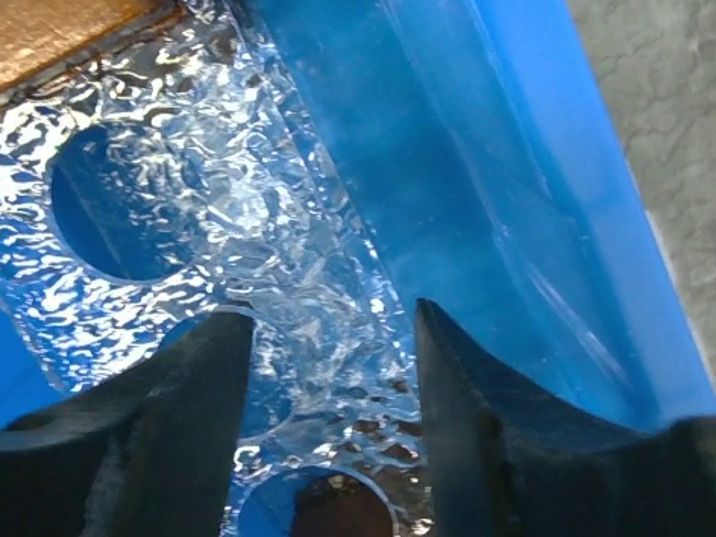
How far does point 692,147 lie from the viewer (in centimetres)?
18.9

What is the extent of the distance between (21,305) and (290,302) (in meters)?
0.060

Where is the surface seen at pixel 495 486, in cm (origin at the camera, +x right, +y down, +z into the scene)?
(1.5, 2.3, 6.5)

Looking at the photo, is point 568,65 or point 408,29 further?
point 408,29

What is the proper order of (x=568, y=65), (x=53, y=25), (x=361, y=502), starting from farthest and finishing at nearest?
(x=361, y=502) → (x=53, y=25) → (x=568, y=65)

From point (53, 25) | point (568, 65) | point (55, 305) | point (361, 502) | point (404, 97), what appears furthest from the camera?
point (404, 97)

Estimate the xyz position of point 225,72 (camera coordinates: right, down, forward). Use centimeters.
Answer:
(-2.6, -3.9, 11.7)

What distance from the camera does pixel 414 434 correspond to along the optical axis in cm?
14.9

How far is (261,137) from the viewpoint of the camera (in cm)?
12.1

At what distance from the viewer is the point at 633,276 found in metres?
0.086

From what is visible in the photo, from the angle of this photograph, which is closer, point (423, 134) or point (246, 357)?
point (246, 357)

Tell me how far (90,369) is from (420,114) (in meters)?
0.119

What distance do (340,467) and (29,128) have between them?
10.3cm

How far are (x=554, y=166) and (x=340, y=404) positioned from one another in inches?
3.33

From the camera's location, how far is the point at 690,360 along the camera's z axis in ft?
0.299

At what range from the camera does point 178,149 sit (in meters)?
0.121

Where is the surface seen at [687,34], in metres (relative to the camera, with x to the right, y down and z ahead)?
(0.100, -0.071, 0.178)

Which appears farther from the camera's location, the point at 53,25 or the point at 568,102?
the point at 53,25

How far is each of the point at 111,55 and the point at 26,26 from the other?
1.5 centimetres

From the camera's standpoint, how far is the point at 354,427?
0.480ft

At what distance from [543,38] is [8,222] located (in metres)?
0.112

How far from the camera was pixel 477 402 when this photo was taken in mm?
84

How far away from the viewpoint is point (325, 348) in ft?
0.455
